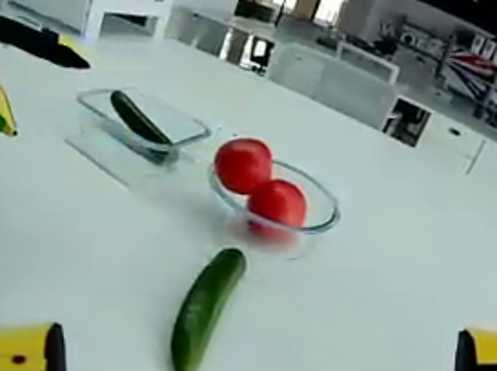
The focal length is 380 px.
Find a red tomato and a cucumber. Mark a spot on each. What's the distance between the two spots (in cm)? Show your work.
Red tomato: at (244, 157), depth ≈ 43.2 cm
Cucumber: at (204, 302), depth ≈ 30.2 cm
Difference in the image plane ≈ 12.4 cm
Depth difference = 43.2 − 30.2 = 13.0 cm
Distance = √(difference in the image plane² + depth difference²) = √(12.4² + 13.0²) = 18.0 cm
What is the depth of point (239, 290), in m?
0.37
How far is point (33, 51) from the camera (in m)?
0.34
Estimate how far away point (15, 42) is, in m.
0.33
